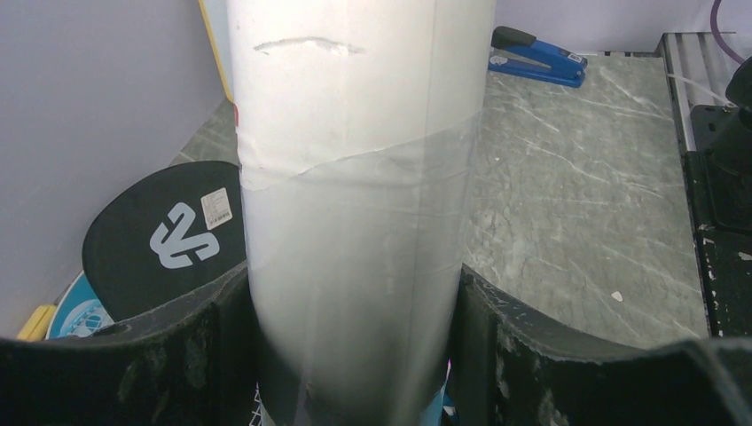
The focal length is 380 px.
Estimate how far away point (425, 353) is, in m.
0.101
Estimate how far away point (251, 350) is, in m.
0.113
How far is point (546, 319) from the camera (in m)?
0.086
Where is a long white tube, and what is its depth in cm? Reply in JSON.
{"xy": [358, 73], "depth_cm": 7.3}
